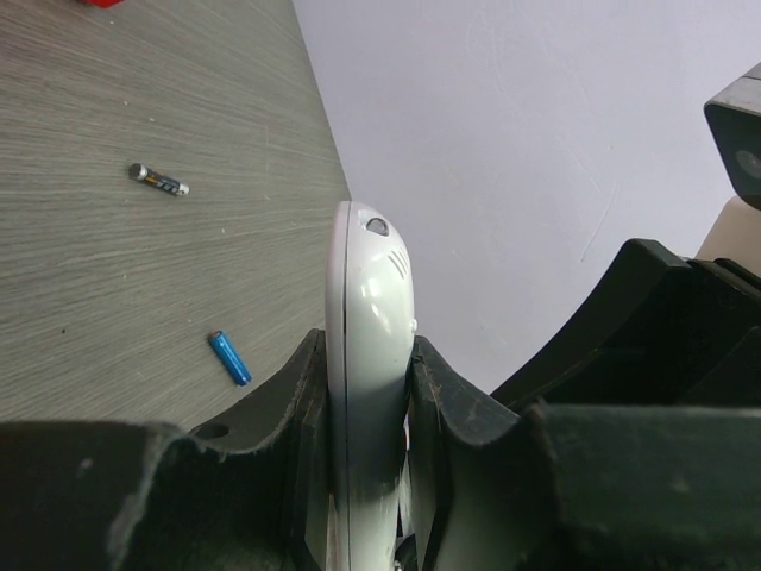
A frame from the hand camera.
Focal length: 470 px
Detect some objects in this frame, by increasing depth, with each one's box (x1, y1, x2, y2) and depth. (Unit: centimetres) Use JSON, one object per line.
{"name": "black battery", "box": [128, 163, 189, 196], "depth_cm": 28.0}
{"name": "blue battery", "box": [208, 331, 252, 387], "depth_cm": 31.1}

